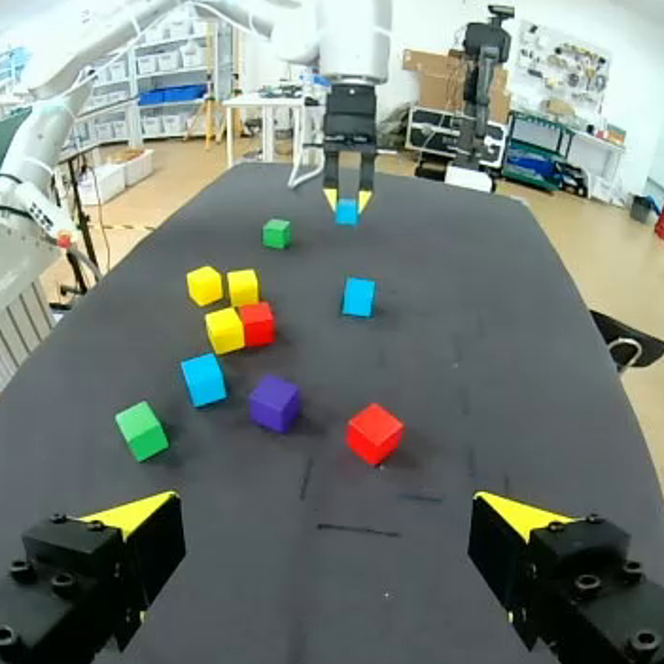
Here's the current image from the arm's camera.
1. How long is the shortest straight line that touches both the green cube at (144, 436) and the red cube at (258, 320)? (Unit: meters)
0.122 metres
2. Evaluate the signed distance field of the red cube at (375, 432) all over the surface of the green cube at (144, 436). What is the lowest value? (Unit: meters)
0.139 metres
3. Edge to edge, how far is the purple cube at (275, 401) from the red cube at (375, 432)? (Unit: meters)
0.044 metres
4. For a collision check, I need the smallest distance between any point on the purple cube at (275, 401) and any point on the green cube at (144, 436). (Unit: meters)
0.070 metres
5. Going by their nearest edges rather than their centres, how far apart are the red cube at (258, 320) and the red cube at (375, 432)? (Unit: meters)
0.132 metres
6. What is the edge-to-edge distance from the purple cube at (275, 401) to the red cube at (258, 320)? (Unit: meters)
0.077 metres
